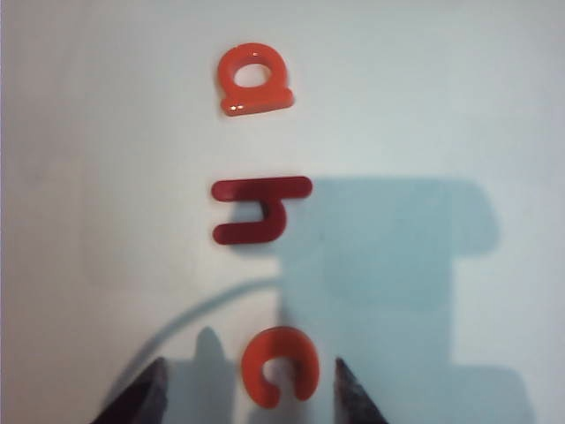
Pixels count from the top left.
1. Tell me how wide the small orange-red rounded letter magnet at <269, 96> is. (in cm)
2.2 centimetres
